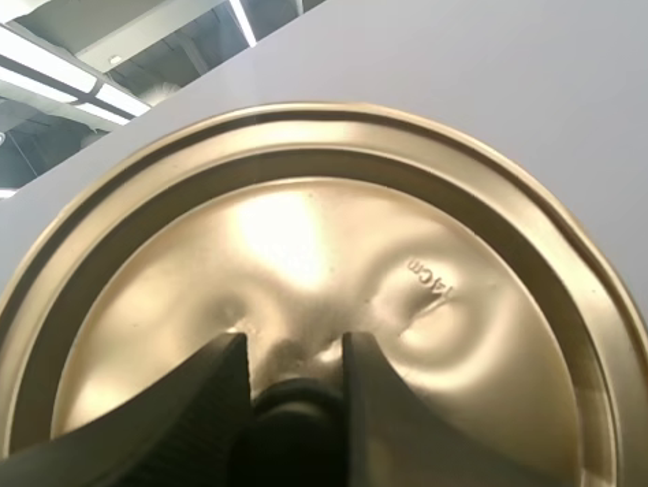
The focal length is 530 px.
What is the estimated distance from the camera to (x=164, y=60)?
2816 mm

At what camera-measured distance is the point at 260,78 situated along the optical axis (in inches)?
14.07

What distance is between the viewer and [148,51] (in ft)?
8.858

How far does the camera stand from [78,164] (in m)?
0.363

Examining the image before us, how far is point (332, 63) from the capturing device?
35.3 cm

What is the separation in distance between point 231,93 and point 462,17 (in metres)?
0.165

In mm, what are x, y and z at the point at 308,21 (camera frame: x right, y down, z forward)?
(-11, -155, 366)

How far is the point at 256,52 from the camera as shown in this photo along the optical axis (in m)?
0.364

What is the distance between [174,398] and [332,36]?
315mm

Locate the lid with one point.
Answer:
(317, 226)

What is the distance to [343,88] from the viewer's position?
1.141 feet

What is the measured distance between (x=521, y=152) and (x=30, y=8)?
2.332 m

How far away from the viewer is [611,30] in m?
0.331

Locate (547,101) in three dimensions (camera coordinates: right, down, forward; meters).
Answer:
(0.142, -0.090, 0.326)

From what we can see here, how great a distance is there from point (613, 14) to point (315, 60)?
0.201m
